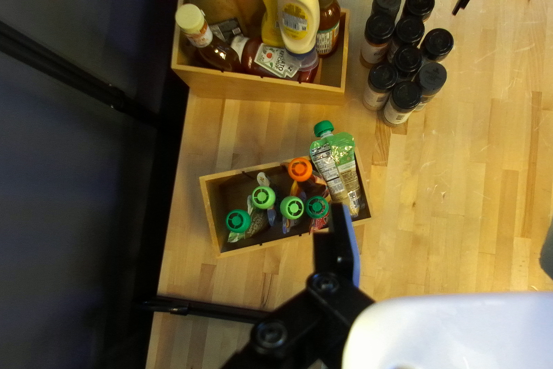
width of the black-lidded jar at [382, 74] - 4.0cm.
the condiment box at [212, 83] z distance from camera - 60.1cm.
